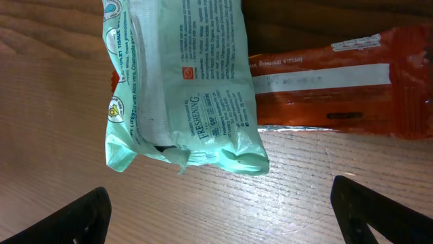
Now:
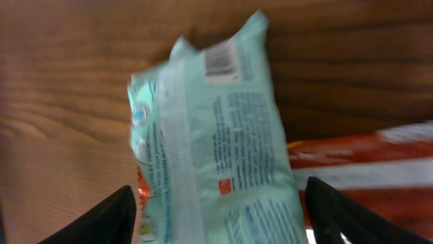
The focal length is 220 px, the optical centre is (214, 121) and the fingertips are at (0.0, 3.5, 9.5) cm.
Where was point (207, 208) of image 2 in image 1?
[170, 88]
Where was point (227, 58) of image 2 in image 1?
out of view
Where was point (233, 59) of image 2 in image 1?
out of view
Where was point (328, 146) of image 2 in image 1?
[284, 55]
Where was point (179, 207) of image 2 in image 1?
[144, 86]
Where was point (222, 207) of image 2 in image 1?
[183, 90]
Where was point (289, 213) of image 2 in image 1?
[242, 100]
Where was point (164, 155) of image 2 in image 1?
[132, 41]
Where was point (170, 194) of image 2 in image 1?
[136, 74]
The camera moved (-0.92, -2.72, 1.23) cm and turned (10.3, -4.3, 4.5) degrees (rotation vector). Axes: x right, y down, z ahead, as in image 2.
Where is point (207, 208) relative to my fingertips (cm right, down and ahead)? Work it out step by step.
Match in image 1: (170, 88)
Lens distortion: small
With the camera's turn undone = (170, 88) rotated by (-10.3, 4.3, -4.5) degrees = (186, 131)
Shift in y = 131 − 208 = -77 px
Pixels from centre = 131 − 121 = 10 px
Depth = (focal length × move down − pixels from centre × move ahead) ÷ shift = (220 × (-2.72) − 10 × 1.23) ÷ (-77) = (-598.4 − 12.3) ÷ (-77) = -610.7 ÷ (-77) = 7.9 cm
Right of the camera = (x − centre x) × depth ÷ focal length = (207 − 214) × 7.9 ÷ 220 = -0.3 cm
Down from the camera = (y − centre y) × depth ÷ focal length = (208 − 121) × 7.9 ÷ 220 = 3.1 cm
Offset = (right, down, depth) − fingertips = (-0.3, 3.1, 7.9) − (0.0, 3.5, 9.5) = (-0.3, -0.4, -1.6) cm
If I closed now, would that point be between the fingertips? yes
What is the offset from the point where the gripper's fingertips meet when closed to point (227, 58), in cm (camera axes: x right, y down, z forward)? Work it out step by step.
Match in image 1: out of view, so can't triangulate
Estimated depth ≈ 10.0 cm
Right of the camera = (x − centre x) × depth ÷ focal length = (227 − 214) × 10.0 ÷ 220 = 0.6 cm
Down from the camera = (y − centre y) × depth ÷ focal length = (58 − 121) × 10.0 ÷ 220 = -2.9 cm
Offset = (right, down, depth) − fingertips = (0.6, -2.9, 10.0) − (0.0, 3.5, 9.5) = (0.6, -6.4, 0.5) cm
If I closed now, would that point be between the fingertips? no
